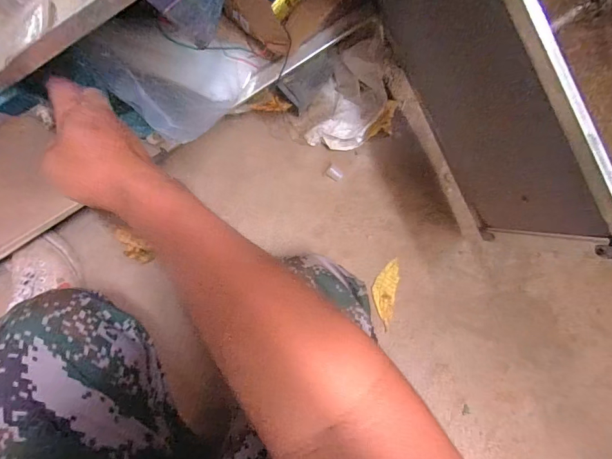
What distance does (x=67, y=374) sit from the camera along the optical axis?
0.332 meters

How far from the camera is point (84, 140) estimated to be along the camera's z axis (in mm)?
276

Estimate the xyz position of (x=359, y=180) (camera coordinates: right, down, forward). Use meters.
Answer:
(0.092, -0.083, 0.623)

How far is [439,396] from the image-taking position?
2.042 feet

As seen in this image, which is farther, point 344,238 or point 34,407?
point 344,238

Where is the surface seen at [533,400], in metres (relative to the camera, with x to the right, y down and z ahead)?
(0.380, 0.285, 0.607)

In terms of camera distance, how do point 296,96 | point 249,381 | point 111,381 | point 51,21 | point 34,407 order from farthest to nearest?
point 296,96 → point 111,381 → point 34,407 → point 51,21 → point 249,381

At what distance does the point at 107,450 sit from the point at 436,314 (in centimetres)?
50.0

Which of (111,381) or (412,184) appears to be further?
(412,184)

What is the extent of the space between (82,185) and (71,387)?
0.190 m

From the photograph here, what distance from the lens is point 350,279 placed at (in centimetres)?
52.8

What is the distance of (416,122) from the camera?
60.3cm

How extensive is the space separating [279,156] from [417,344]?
40.2cm

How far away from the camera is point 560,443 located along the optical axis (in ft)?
1.996

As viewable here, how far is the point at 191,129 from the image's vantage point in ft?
1.366

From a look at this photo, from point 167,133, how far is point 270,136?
10.14 inches

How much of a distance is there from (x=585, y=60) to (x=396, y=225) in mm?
384

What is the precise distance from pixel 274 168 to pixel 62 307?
382 mm

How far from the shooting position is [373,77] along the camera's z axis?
591mm

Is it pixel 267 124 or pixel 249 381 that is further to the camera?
pixel 267 124

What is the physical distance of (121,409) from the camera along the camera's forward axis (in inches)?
13.74

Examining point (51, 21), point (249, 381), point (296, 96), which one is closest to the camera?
point (249, 381)

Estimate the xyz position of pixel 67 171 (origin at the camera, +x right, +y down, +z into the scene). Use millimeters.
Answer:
(-181, -44, 277)
